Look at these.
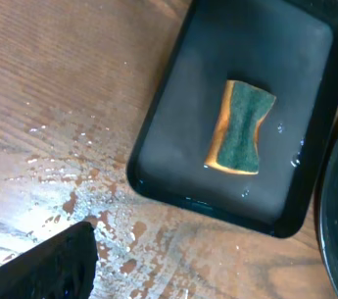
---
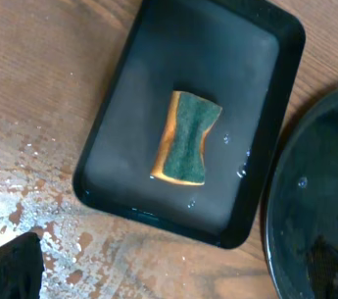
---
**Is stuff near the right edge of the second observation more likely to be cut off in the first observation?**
yes

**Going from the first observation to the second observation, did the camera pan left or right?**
right

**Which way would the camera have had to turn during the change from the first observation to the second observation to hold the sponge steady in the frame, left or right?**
left

